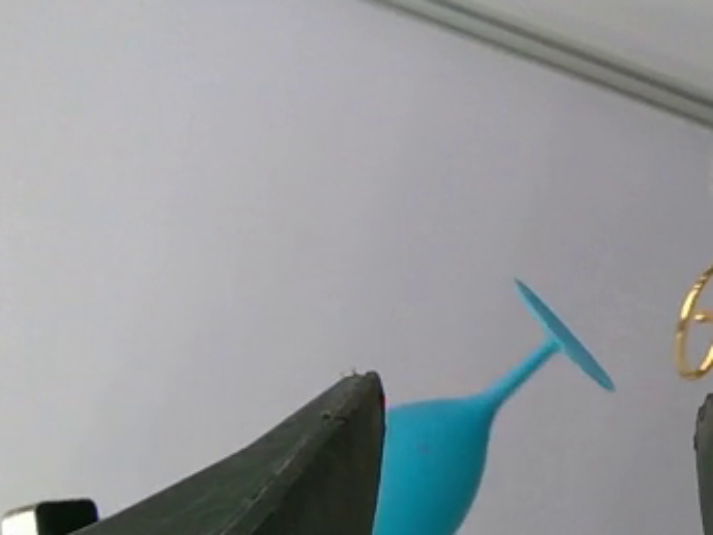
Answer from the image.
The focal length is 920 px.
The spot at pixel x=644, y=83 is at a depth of 95.5 centimeters.
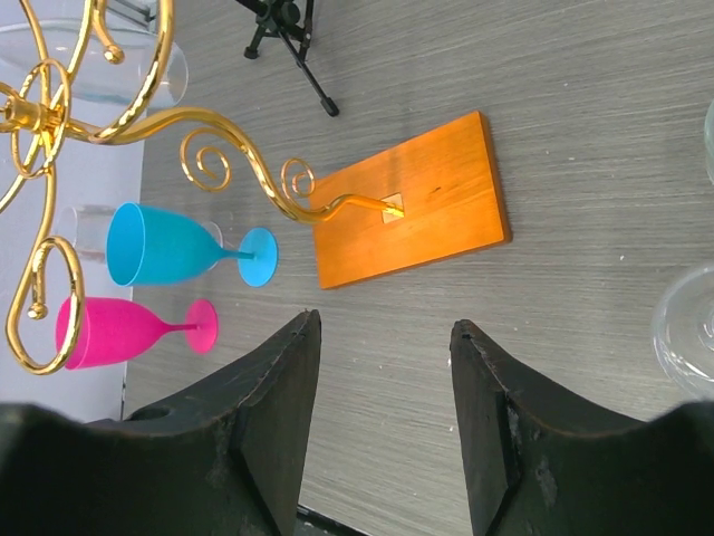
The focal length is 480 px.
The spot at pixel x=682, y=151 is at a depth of 33.3 centimeters.
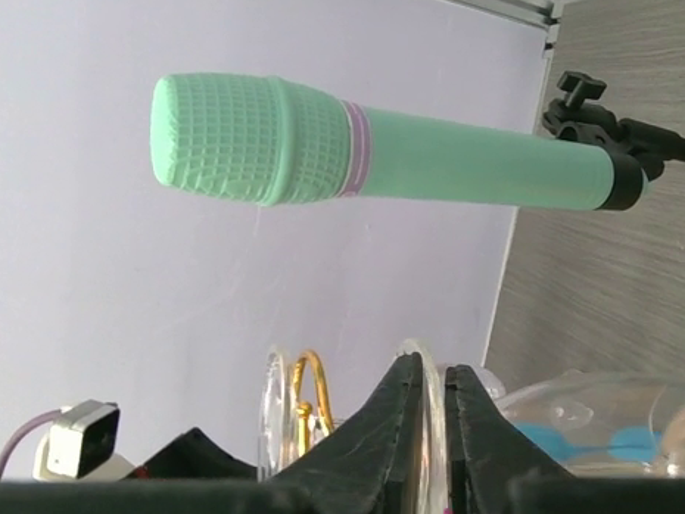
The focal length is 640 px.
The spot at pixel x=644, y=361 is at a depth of 51.5 centimeters.
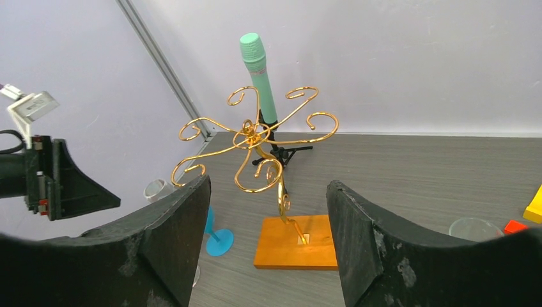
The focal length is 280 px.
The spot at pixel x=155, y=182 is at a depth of 67.0 centimeters.
